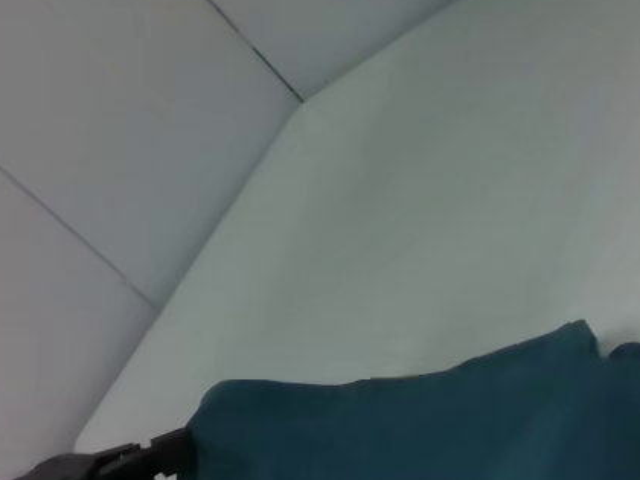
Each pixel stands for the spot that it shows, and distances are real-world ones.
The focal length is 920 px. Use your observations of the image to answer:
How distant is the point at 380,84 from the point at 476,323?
574mm

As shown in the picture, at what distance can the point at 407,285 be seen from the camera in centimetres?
62.2

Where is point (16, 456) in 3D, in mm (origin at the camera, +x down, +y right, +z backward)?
(214, -300, -917)

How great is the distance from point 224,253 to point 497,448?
2.094 feet

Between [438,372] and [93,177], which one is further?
[93,177]

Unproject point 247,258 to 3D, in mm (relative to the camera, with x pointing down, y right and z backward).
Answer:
(19, -74, -948)

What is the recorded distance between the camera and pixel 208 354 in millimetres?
824

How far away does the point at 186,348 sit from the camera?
2.880 feet

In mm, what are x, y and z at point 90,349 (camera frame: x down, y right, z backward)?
(118, -247, -997)

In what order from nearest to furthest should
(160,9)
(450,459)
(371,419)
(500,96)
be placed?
1. (450,459)
2. (371,419)
3. (500,96)
4. (160,9)

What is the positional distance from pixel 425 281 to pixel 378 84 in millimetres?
490

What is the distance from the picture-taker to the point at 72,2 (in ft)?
3.579

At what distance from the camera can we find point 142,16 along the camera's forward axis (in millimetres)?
1148

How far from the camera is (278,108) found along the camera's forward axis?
1.257 metres

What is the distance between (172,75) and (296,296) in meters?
0.493

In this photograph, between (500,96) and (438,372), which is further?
(500,96)

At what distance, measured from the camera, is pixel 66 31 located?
3.532 feet

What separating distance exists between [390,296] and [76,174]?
1.749 ft

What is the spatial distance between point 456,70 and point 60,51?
1.532ft

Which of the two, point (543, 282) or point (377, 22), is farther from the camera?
point (377, 22)

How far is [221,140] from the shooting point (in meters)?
1.183

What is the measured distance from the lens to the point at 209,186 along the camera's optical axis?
45.41 inches

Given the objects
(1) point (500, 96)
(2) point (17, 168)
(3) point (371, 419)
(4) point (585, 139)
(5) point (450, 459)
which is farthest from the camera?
(2) point (17, 168)
